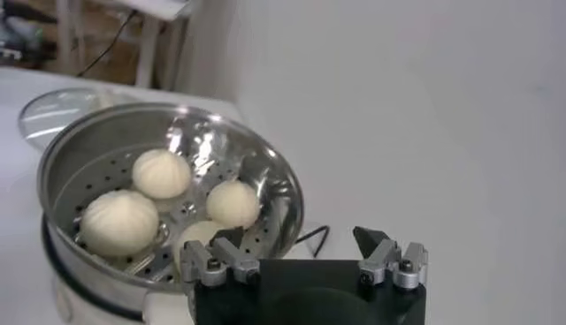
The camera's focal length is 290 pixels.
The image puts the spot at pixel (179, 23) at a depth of 153.8 centimetres.
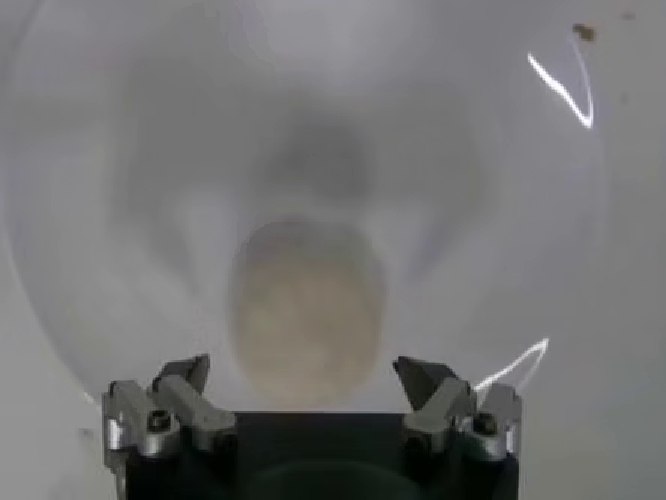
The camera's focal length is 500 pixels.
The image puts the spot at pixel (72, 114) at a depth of 22.9 centimetres.
